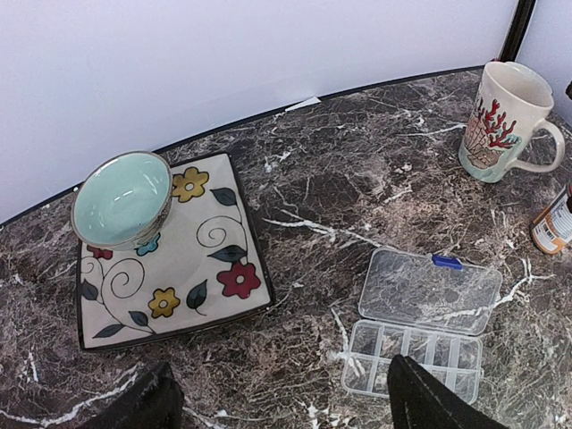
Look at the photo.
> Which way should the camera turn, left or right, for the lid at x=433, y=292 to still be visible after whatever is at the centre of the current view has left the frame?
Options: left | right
right
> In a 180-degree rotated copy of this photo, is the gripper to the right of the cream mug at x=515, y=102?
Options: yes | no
yes
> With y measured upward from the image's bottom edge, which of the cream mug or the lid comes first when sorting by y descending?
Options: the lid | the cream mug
the cream mug
